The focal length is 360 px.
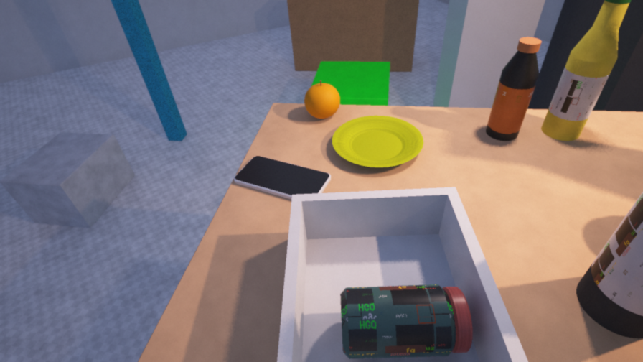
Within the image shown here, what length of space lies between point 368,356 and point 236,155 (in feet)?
5.515

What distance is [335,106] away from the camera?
0.692 m

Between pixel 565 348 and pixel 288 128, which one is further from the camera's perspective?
pixel 288 128

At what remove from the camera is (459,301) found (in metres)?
0.336

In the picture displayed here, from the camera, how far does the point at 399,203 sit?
44.1 cm

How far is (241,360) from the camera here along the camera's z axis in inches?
14.71

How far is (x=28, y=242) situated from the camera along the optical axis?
153.6cm

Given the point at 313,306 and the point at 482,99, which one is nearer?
the point at 313,306

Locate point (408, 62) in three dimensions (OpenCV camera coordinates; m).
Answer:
(0.601, -0.819, 2.488)

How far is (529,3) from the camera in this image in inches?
52.66

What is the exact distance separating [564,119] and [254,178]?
51.9cm

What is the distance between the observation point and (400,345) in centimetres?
32.6

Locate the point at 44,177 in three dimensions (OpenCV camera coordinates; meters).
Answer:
(-1.120, -0.016, 1.457)

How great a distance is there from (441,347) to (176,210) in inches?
59.36

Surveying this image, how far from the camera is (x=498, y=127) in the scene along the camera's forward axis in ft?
2.027

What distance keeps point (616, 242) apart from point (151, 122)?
235.3 centimetres

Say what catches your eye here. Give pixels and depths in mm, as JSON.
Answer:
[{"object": "bottle", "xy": [514, 91], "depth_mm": 569}, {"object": "phone", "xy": [281, 177], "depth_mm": 578}, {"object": "jar", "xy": [405, 322], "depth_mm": 326}, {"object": "plate", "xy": [377, 141], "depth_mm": 645}]

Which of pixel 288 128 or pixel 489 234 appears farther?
pixel 288 128
